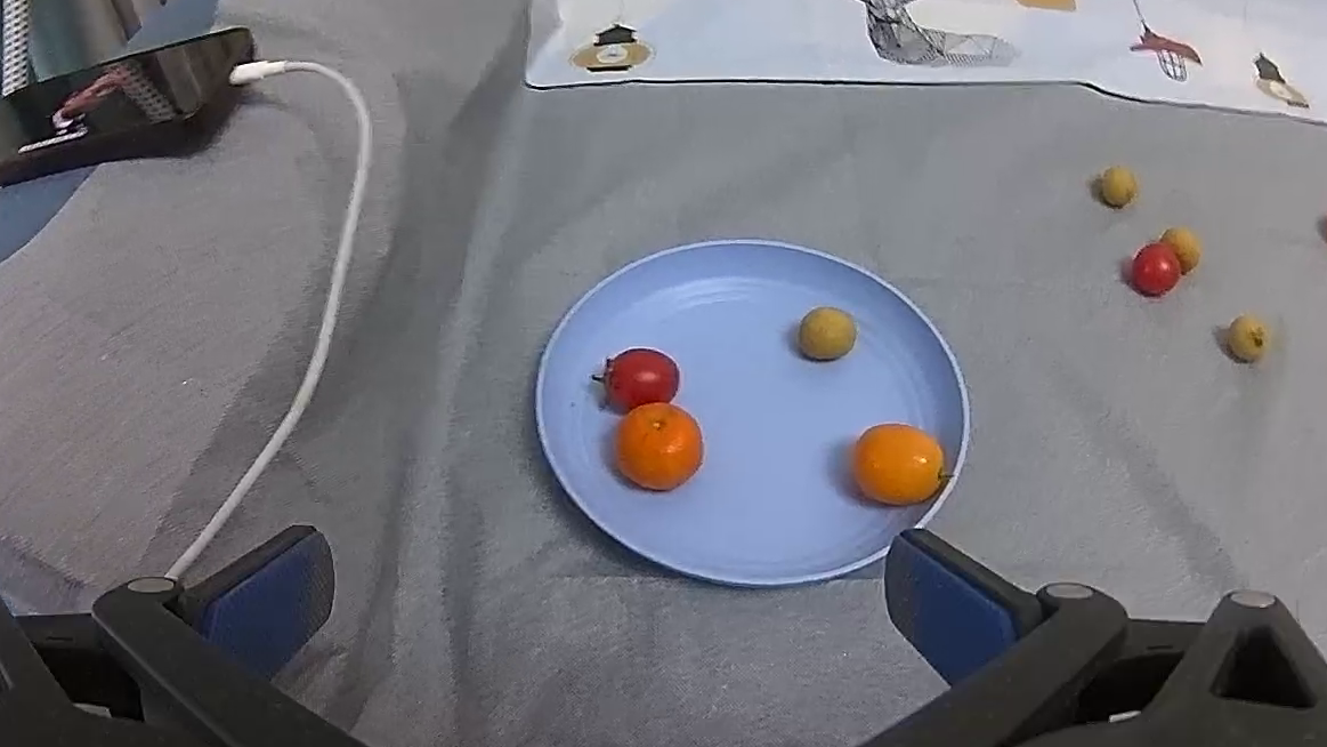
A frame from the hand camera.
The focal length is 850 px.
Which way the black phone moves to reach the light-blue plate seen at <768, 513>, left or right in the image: right.
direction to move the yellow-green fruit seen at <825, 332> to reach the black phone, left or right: left
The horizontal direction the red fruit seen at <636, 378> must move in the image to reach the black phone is left.
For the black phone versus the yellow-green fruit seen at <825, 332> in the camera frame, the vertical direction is up.
